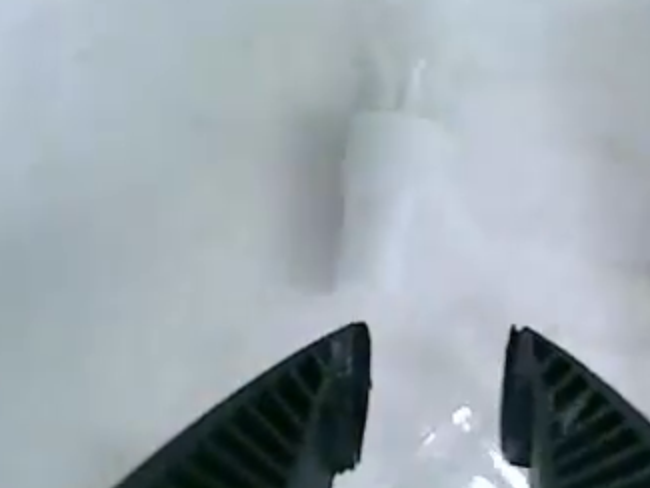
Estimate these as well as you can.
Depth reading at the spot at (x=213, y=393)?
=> 20.0 centimeters
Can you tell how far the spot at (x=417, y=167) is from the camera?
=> 21.6 centimeters
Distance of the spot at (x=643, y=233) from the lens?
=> 22.1 centimeters
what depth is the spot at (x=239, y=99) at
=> 21.4 centimeters
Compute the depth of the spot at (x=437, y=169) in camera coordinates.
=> 21.7 centimeters
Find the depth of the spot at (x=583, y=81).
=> 22.7 centimeters
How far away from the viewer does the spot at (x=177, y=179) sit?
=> 20.9 centimeters
